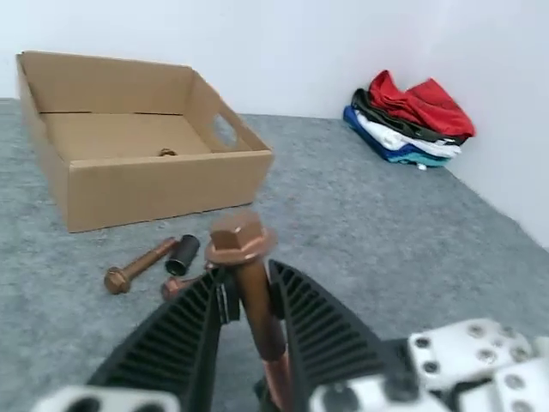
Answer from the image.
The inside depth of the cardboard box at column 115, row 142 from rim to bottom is 64mm.
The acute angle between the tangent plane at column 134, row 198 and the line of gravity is 1 degree.
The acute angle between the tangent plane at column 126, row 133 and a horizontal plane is 1 degree.
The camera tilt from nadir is 55 degrees.
